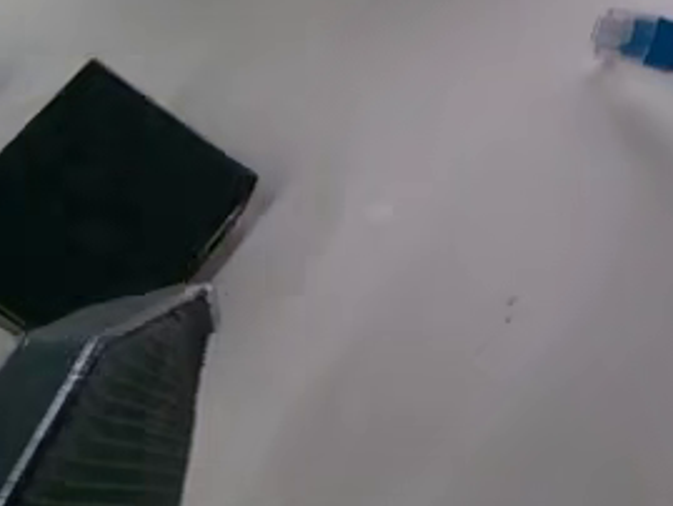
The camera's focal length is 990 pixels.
[request] Can you see the box?
[reply] yes
[request] Tell me the distance from the viewpoint to the point at column 364, row 261. [millimeters] Use a full sentence.
[reply] Measured from the camera, the point at column 364, row 261 is 213 millimetres away.
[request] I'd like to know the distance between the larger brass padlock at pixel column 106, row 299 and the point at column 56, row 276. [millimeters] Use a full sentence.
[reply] No larger brass padlock in view, so I can't say.
[request] How far apart are the point at column 636, row 91 and the point at column 76, row 226 in real space, point to point, in millimeters? Reply in plain English.
[reply] Straight-line distance, the point at column 636, row 91 to the point at column 76, row 226: 130 millimetres.
